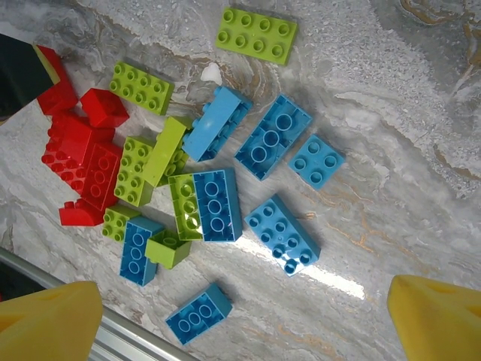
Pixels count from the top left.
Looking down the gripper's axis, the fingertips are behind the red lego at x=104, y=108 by 21 cm.
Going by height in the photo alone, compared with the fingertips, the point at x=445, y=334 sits lower.
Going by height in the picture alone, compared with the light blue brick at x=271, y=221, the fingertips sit lower.
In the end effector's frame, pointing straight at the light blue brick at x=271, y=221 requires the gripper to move down.
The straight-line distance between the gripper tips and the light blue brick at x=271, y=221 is 15 cm.
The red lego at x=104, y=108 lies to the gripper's left.
